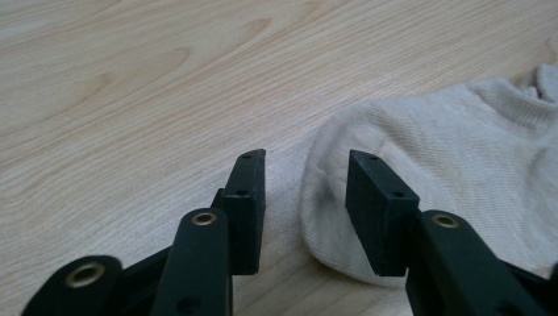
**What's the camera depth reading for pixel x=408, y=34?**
0.164 metres

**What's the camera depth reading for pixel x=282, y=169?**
0.121 metres

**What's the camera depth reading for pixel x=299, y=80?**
0.145 metres

